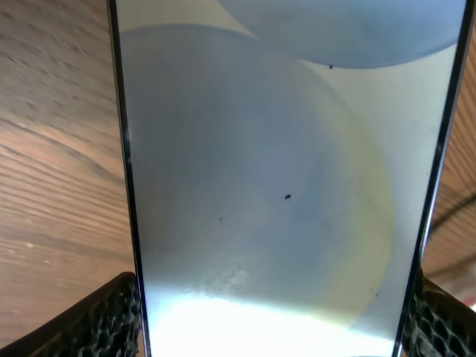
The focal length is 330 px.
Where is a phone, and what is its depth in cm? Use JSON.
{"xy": [288, 87], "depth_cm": 7.5}
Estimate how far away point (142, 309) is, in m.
0.090
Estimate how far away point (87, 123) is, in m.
0.149
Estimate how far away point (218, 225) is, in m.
0.086
